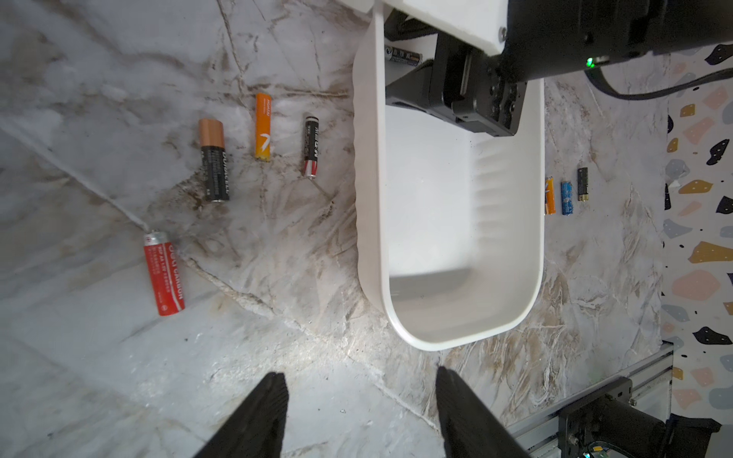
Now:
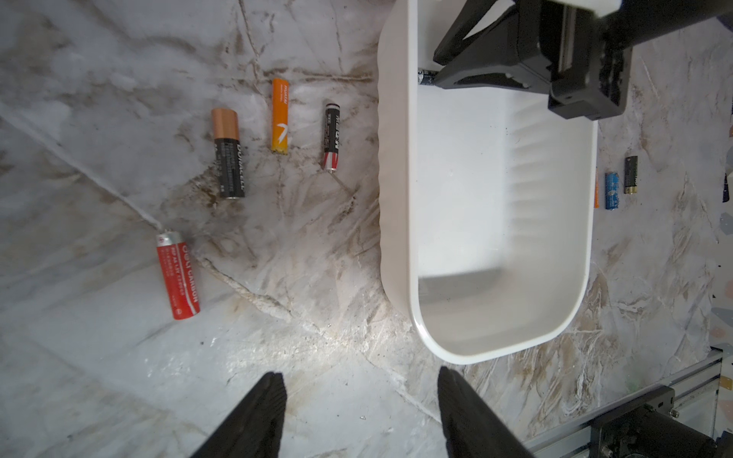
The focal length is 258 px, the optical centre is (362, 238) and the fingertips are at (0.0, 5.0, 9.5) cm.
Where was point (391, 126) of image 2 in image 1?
[364, 137]
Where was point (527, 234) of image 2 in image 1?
[491, 236]
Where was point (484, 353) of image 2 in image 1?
[451, 341]
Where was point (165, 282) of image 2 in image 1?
[151, 280]
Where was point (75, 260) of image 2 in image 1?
[62, 259]
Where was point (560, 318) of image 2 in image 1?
[520, 310]
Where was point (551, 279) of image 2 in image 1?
[513, 276]
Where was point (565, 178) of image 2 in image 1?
[520, 185]
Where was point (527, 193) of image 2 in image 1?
[490, 199]
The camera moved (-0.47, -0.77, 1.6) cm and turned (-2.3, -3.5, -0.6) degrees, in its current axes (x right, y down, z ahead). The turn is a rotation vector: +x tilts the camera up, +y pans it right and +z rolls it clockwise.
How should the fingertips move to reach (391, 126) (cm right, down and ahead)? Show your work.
In image 1: (364, 137)
Lens distortion: small
Corrected for the turn = (364, 137) rotated by (2.3, 3.5, 0.6) degrees = (381, 125)
Shift in x = 381 - 391 = -10 px
Pixels from centre = 381 - 362 = 19 px
Depth = (focal length × move right - pixels from centre × move ahead) / shift = (258 × (-0.47) - 19 × 1.6) / (-10) = (-121.26 - 30.4) / (-10) = -151.66 / (-10) = 15.2 cm
Right of the camera ≈ 1.7 cm
Down from the camera ≈ -6.2 cm
Offset = (right, down, depth) - fingertips = (1.7, -6.2, 15.2) - (0.0, 5.0, 9.5) = (1.7, -11.2, 5.7) cm
Between the fingers? no
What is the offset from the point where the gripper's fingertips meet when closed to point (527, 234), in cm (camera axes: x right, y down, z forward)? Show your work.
In image 1: (491, 236)
Lens distortion: small
Corrected for the turn = (491, 236) rotated by (2.3, 3.5, 0.6) degrees = (512, 227)
Shift in x = 512 - 527 = -15 px
Pixels from centre = 512 - 362 = 150 px
Depth = (focal length × move right - pixels from centre × move ahead) / shift = (258 × (-0.47) - 150 × 1.6) / (-15) = (-121.26 - 240) / (-15) = -361.26 / (-15) = 24.1 cm
Right of the camera = (x - centre x) × depth / focal length = (527 - 362) × 24.1 / 258 = 15.4 cm
Down from the camera = (y - centre y) × depth / focal length = (234 - 238) × 24.1 / 258 = -0.4 cm
Offset = (right, down, depth) - fingertips = (15.4, -0.4, 24.1) - (0.0, 5.0, 9.5) = (15.4, -5.4, 14.6) cm
Between the fingers? no
